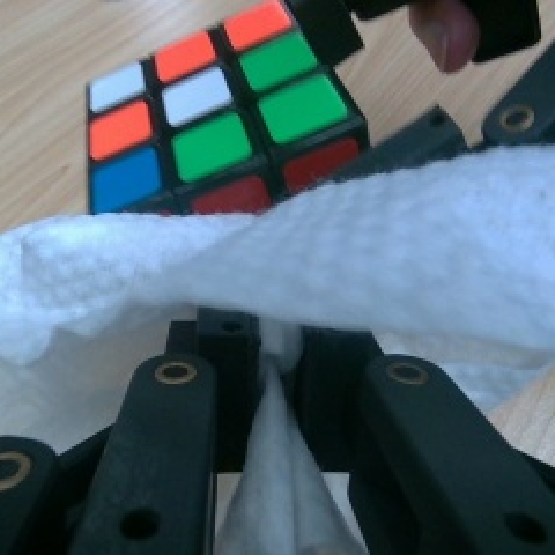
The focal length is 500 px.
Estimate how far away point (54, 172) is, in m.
0.241
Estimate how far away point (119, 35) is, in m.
0.301
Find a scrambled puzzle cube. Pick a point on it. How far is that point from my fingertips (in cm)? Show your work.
Where the fingertips would meet: pixel (257, 311), depth ~ 11.4 cm
Scrambled puzzle cube: pixel (227, 121), depth ~ 10.0 cm
Forward = object depth - fingertip depth = 10.0 - 11.4 = -1.4 cm
Right of the fingertips ~ -0.7 cm
Down from the fingertips ~ -3.9 cm
Straight-line distance = sqrt(forward**2 + right**2 + down**2) = sqrt((-1.4)**2 + (-0.7)**2 + (-3.9)**2) = 4.2 cm
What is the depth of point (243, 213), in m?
0.086
